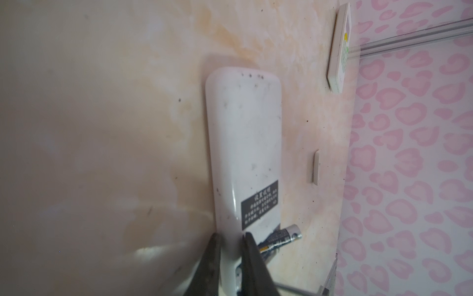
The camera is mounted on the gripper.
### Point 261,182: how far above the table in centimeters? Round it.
Its height is 2 cm.

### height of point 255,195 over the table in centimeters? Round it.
It's 2 cm up.

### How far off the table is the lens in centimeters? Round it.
It's 7 cm up.

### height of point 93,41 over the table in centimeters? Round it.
It's 0 cm up.

